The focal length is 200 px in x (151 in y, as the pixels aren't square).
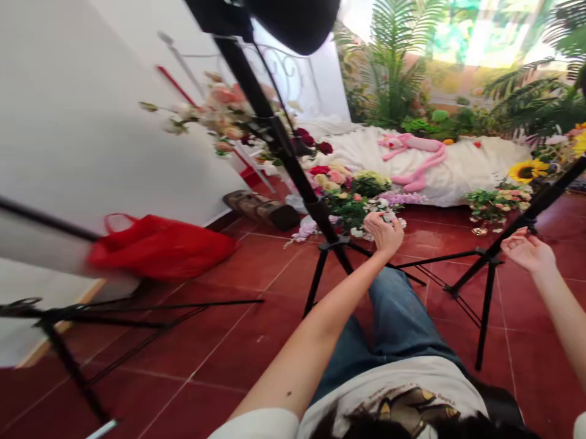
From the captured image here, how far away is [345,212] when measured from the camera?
50.02 inches

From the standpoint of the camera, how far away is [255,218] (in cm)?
193.4

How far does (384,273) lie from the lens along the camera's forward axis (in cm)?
59.9

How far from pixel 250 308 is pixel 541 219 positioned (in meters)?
2.930

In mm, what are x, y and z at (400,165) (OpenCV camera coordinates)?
(717, -576, 1412)

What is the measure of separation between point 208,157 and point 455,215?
1854 millimetres

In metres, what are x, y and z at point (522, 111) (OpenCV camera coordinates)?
(1.194, -0.894, 0.676)

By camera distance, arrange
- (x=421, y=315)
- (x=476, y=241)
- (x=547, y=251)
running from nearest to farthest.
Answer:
(x=547, y=251), (x=421, y=315), (x=476, y=241)

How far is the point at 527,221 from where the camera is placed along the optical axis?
27.0cm

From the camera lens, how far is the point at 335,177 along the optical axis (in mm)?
1395

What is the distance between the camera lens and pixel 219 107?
1.094 metres

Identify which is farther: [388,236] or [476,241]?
[476,241]

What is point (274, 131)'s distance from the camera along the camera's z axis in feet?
1.197

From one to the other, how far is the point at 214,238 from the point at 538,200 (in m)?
1.716

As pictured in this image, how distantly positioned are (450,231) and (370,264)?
1.438m

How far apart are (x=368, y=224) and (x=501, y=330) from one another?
3.725ft

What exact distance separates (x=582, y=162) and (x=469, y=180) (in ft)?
3.928

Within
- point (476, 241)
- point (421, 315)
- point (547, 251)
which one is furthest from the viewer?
point (476, 241)

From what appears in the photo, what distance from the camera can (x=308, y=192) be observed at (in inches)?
19.36

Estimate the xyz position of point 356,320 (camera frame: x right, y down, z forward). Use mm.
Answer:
(198, 506, 745)

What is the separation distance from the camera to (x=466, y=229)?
4.122 ft

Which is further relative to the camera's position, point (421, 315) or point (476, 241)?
point (476, 241)
